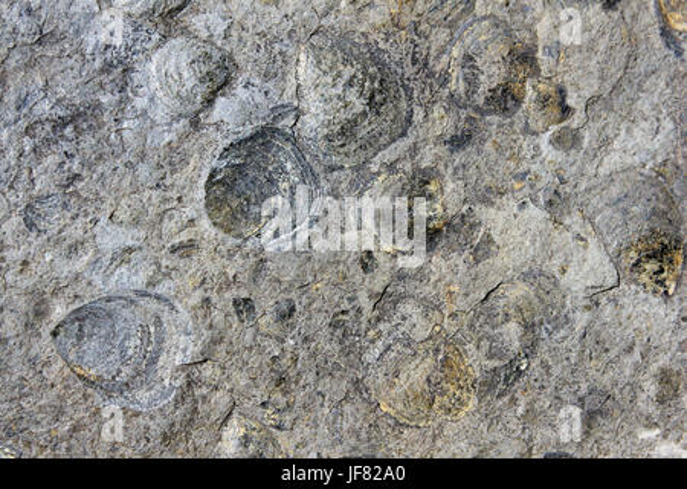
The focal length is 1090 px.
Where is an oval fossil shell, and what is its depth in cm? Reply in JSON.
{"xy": [125, 347], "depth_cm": 23.8}
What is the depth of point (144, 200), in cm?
24.1
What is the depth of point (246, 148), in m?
0.240
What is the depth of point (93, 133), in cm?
23.8
